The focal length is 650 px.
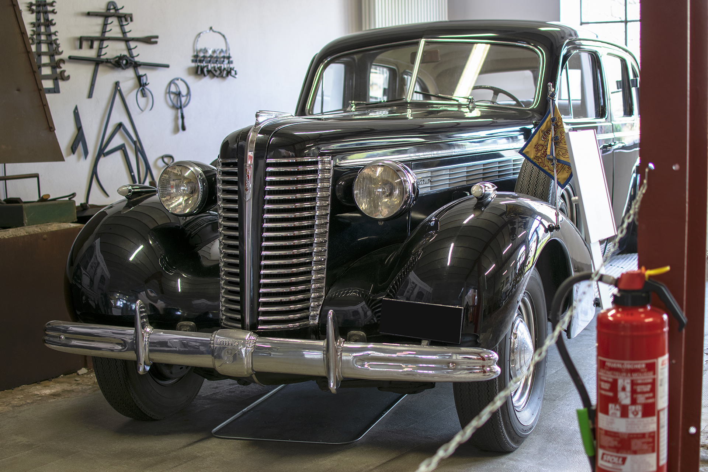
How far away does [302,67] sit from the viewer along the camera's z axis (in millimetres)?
7891

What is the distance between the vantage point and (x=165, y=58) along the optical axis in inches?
243

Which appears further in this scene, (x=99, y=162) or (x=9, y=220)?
(x=99, y=162)

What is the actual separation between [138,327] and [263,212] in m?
0.58

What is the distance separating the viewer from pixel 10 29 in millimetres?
3793

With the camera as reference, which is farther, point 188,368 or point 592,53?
point 592,53

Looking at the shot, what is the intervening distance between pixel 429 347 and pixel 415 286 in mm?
215

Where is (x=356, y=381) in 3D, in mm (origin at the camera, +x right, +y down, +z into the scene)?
(9, 491, 2207)

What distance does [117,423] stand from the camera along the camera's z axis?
9.62 ft

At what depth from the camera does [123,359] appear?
2434 millimetres

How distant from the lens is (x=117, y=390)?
2.73 metres

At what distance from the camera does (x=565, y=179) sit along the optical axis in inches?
107

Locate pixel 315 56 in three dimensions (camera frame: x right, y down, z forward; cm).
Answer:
(-24, -110, 402)

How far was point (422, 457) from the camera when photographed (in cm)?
243

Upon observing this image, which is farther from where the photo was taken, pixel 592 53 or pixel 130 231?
pixel 592 53

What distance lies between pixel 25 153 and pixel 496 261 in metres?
2.98

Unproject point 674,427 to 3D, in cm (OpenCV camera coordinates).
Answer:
(74, 44, 152)

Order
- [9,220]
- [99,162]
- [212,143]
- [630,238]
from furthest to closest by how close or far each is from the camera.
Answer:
[212,143] → [99,162] → [630,238] → [9,220]

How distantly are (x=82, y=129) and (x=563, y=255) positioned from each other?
430cm

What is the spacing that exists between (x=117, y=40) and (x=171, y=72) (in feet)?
2.24

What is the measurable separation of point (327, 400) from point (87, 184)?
3.47 metres

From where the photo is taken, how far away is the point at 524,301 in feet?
8.04

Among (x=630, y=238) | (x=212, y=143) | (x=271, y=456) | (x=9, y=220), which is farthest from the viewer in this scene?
(x=212, y=143)
